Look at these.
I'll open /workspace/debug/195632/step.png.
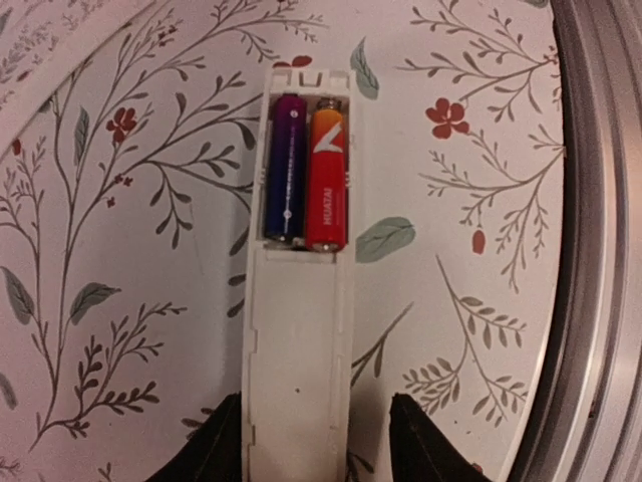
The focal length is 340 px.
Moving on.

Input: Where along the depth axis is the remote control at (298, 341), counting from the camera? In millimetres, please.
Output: 85 mm
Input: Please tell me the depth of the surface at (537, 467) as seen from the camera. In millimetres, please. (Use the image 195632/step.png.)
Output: 101 mm
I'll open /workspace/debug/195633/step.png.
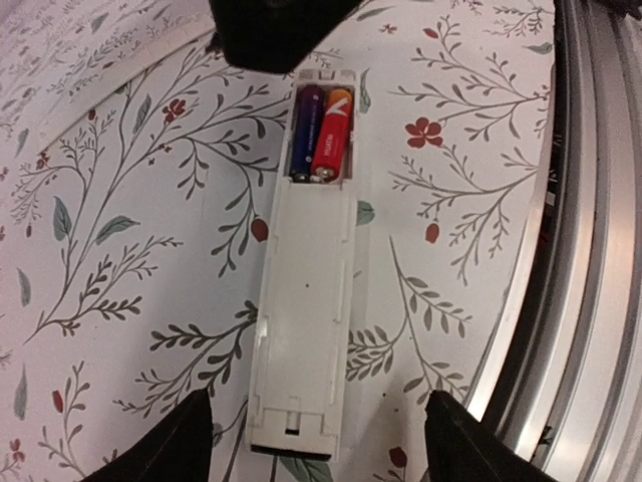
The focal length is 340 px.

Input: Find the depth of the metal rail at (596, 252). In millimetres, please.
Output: 121 mm
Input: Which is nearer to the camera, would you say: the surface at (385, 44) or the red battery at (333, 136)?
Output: the red battery at (333, 136)
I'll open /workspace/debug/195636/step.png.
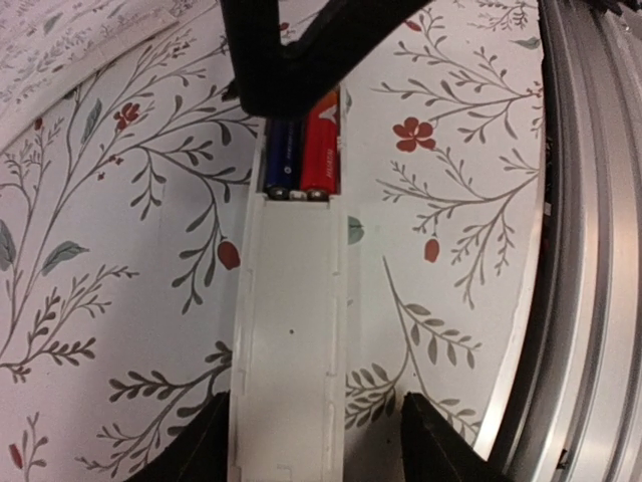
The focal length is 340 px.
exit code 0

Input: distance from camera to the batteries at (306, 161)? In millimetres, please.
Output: 101 mm
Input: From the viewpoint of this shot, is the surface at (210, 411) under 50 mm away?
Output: no
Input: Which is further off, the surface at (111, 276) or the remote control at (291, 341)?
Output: the surface at (111, 276)
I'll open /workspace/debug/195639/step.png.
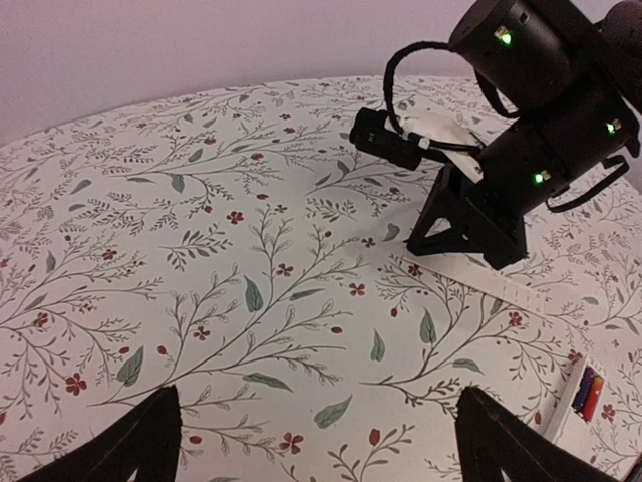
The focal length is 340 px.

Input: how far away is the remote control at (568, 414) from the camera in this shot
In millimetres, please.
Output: 181 mm
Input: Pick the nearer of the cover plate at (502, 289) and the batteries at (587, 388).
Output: the batteries
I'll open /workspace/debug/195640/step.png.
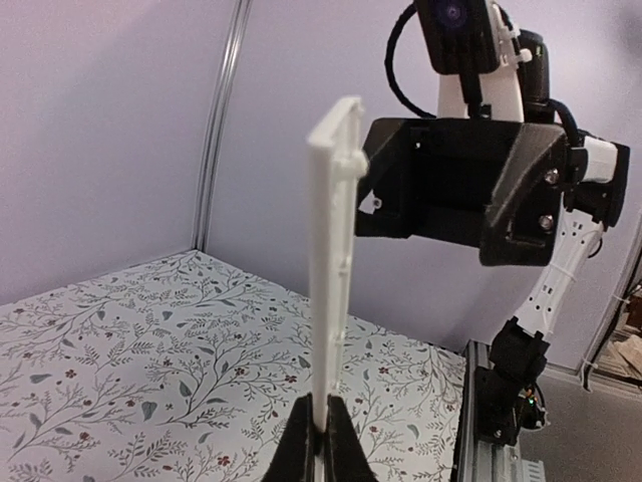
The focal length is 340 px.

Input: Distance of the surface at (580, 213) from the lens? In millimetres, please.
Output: 397 mm
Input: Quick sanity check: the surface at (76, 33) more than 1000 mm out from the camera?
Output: no
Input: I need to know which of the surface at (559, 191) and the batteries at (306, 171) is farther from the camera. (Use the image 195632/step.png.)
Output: the surface at (559, 191)
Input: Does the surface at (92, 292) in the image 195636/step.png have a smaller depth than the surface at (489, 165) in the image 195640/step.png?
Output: yes
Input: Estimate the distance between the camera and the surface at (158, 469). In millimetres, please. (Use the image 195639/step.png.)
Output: 76 mm
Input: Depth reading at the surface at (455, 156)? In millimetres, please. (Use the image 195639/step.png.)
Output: 206 mm
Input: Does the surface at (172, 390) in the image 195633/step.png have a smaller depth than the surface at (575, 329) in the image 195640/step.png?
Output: yes
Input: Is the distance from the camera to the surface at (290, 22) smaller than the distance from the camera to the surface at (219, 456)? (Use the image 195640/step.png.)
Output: no
